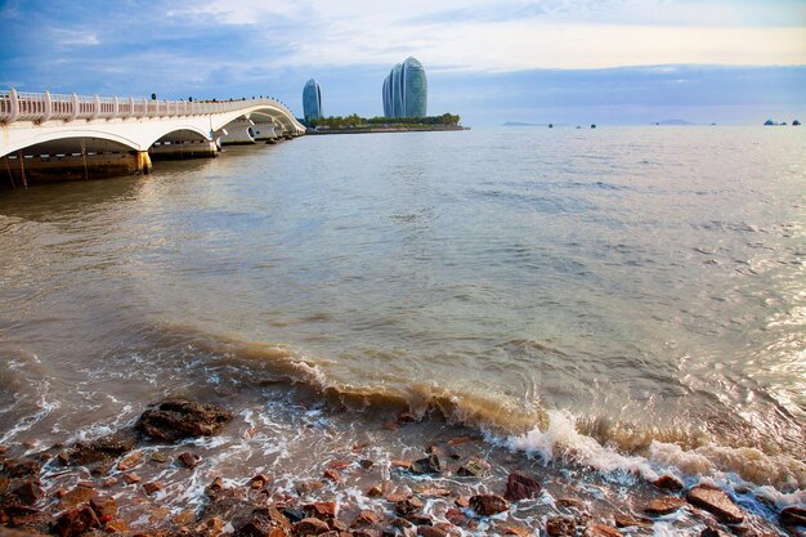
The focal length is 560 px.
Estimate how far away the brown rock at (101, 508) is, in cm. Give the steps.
Edges: (90, 504), (116, 505)
Physical size ~ 26.0 cm
Apparent size = sqrt((116 - 90)**2 + (505 - 504)**2) = 26 px
Depth = focal length * physical size / apparent size = 560 * 26.0 / 26 = 560.0 cm
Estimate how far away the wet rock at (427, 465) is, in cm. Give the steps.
Edges: (411, 466), (440, 466)
Physical size ~ 32.3 cm
Apparent size = 440 - 411 = 29 px
Depth = focal length * physical size / apparent size = 560 * 32.3 / 29 = 623.7 cm
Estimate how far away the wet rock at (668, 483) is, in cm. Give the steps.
Edges: (653, 481), (683, 487)
Physical size ~ 32.2 cm
Apparent size = sqrt((683 - 653)**2 + (487 - 481)**2) = 31 px
Depth = focal length * physical size / apparent size = 560 * 32.2 / 31 = 581.7 cm
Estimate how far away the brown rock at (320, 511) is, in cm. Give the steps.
Edges: (303, 511), (337, 510)
Physical size ~ 32.7 cm
Apparent size = sqrt((337 - 303)**2 + (511 - 510)**2) = 34 px
Depth = focal length * physical size / apparent size = 560 * 32.7 / 34 = 538.6 cm
